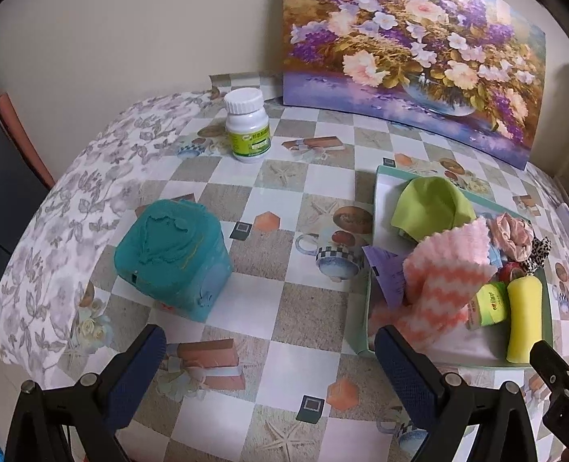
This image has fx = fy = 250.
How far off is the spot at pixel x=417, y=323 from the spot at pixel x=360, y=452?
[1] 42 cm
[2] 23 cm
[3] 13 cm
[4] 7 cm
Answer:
3
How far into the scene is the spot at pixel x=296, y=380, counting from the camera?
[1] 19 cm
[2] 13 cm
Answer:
1
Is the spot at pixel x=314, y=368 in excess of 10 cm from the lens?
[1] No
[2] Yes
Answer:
2
